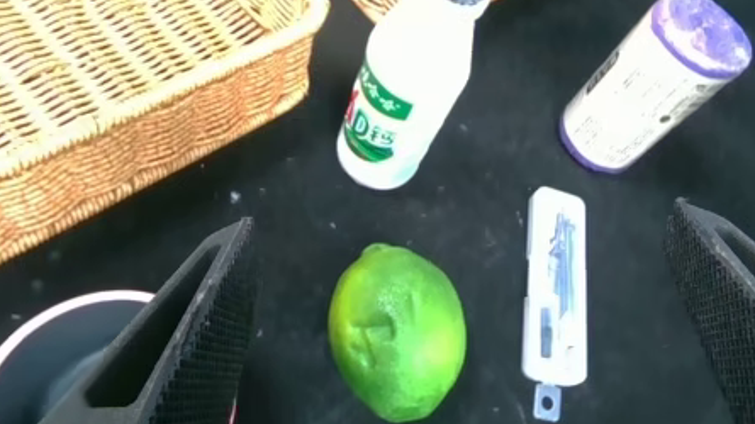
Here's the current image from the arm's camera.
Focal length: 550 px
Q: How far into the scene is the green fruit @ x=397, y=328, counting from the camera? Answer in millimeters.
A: 241
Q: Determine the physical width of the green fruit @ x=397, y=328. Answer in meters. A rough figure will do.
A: 0.07
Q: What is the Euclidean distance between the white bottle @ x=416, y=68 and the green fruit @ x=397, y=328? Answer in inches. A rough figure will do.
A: 5
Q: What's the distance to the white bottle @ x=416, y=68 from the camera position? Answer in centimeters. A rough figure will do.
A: 25
